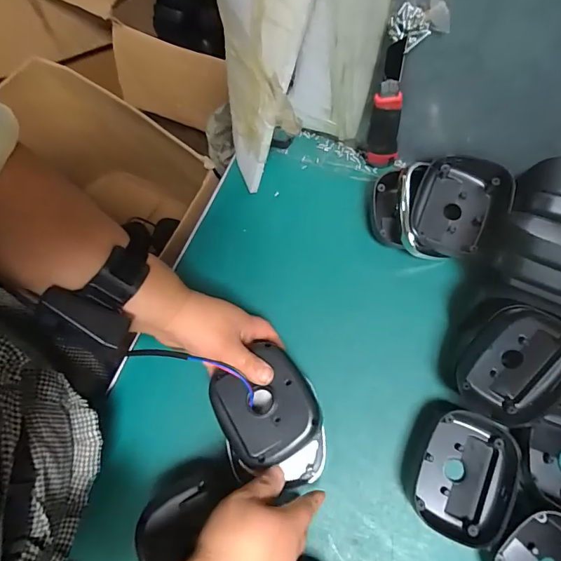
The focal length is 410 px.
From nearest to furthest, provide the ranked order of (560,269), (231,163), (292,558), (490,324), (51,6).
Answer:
(292,558)
(560,269)
(490,324)
(231,163)
(51,6)

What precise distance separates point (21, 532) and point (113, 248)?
8.60 inches

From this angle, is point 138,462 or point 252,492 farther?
point 138,462

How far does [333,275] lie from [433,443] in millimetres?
239

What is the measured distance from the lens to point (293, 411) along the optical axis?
0.40 meters

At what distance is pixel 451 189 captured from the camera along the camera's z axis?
19.30 inches

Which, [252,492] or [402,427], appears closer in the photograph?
[252,492]

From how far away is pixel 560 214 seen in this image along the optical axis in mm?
425

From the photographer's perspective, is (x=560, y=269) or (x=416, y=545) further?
(x=416, y=545)

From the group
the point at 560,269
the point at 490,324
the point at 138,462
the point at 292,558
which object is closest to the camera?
the point at 292,558

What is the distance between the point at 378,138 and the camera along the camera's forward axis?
0.47m

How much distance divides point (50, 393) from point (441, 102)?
1.588 feet

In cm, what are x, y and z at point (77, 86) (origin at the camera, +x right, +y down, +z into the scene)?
(-52.1, -49.9, 105.2)

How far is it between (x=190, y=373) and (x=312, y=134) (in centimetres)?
35.4

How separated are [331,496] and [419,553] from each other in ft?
0.34

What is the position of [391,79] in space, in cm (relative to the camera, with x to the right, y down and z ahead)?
(10.8, -19.6, 39.1)

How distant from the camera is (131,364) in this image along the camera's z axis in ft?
1.57

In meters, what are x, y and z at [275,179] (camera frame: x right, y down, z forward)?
(-0.007, -0.139, 0.555)

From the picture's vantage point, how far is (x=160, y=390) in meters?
0.48

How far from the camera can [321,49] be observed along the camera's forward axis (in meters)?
0.41

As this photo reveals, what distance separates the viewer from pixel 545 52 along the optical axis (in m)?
0.34

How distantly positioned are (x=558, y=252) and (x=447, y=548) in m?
0.32

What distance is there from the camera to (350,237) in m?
0.55
